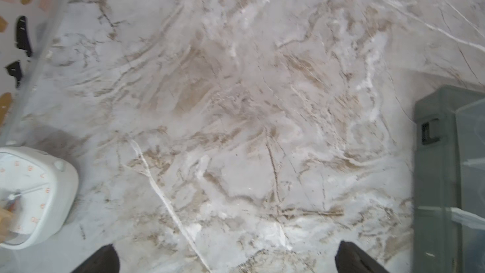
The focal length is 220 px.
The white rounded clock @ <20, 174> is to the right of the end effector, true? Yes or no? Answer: No
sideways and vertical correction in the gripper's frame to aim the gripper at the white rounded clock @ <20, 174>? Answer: 229 millimetres to the left; 62 millimetres down
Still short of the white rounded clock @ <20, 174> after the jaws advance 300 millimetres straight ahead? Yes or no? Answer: No
